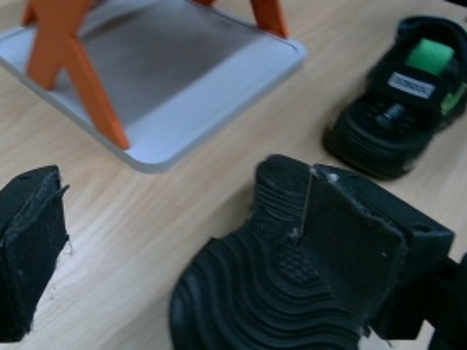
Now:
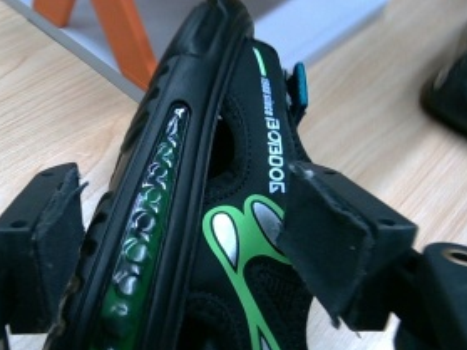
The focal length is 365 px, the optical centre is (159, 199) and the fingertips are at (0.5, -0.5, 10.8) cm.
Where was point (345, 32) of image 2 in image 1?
[269, 84]
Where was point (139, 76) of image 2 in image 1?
[107, 131]
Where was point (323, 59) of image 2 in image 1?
[253, 106]
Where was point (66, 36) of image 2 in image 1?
[51, 96]
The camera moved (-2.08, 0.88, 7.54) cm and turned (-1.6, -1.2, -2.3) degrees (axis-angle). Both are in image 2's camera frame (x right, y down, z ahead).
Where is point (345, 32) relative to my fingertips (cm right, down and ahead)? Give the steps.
In image 1: (269, 84)
Lens distortion: small
Without the rotation = (269, 84) rotated by (1.6, 1.2, 2.3) degrees = (283, 77)
Parallax in x = 283 - 345 = -62 px
Pixels from centre = 283 - 159 = 124 px
Depth = (focal length * move right - pixels from centre * move ahead) / parallax = (365 * (-2.08) - 124 * 7.54) / (-62) = (-759.2 - 934.96) / (-62) = -1694.16 / (-62) = 27.3 cm
Right of the camera ~ 14.1 cm
Down from the camera ~ -12.6 cm
Offset = (right, down, depth) - fingertips = (14.1, -12.6, 27.3) - (0.5, -0.5, 10.8) = (13.6, -12.1, 16.5) cm
Would the fingertips close on that exact spot? no
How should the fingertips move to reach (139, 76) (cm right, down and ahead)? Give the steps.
In image 1: (107, 131)
Lens distortion: small
Without the rotation = (107, 131) rotated by (1.6, 1.2, 2.3) degrees = (117, 119)
Parallax in y = 119 - 76 = 43 px
Pixels from centre = 119 - 199 = -80 px
Depth = (focal length * move down - pixels from centre * move ahead) / parallax = (365 * 0.88 - (-80) * 7.54) / 43 = (321.2 - (-603.2)) / 43 = 924.4 / 43 = 21.5 cm
Right of the camera = (x - centre x) * depth / focal length = (139 - 159) * 21.5 / 365 = -1.2 cm
Down from the camera = (y - centre y) * depth / focal length = (76 - 199) * 21.5 / 365 = -7.2 cm
Offset = (right, down, depth) - fingertips = (-1.2, -7.2, 21.5) - (0.5, -0.5, 10.8) = (-1.7, -6.7, 10.7) cm
Would the fingertips close on that exact spot? no
